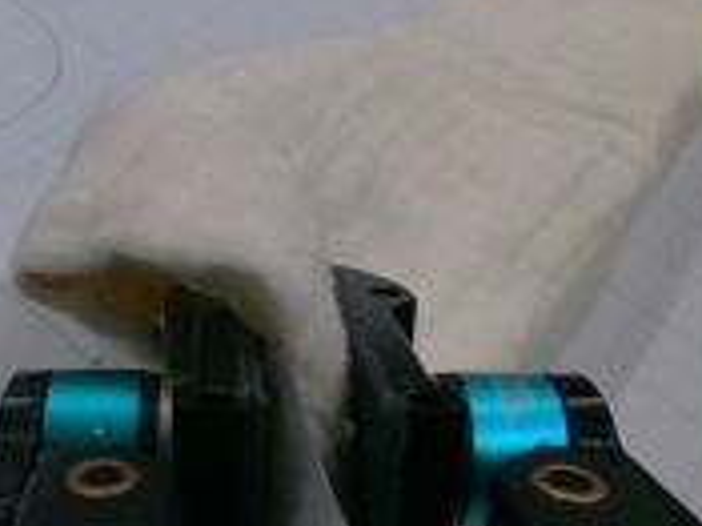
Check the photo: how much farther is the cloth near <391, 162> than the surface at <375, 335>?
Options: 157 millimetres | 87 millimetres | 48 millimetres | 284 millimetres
87 millimetres

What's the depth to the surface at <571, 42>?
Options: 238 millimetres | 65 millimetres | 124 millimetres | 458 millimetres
238 millimetres

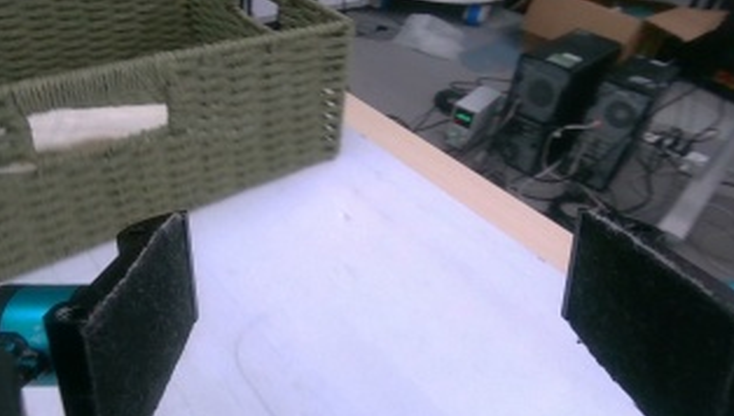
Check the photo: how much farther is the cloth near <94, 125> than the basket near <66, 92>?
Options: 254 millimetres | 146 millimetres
146 millimetres

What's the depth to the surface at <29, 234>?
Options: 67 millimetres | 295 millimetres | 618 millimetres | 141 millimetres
295 millimetres

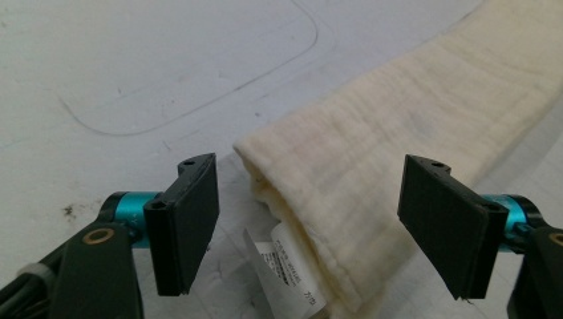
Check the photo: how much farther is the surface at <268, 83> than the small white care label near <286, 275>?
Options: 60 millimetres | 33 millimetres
60 millimetres

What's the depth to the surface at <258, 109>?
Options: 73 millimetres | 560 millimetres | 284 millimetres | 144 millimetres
144 millimetres

